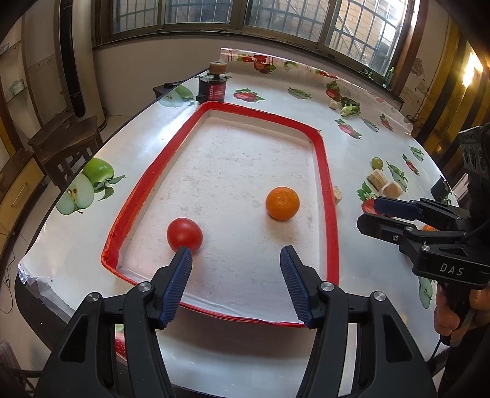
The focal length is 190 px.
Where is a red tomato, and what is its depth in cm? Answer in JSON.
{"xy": [182, 231], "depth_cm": 15.1}
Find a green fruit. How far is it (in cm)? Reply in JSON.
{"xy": [79, 195], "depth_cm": 17.0}
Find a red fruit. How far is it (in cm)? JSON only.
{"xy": [119, 335], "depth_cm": 10.7}
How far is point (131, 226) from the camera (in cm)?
16.5
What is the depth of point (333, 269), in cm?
15.4
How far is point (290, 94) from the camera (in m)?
0.47
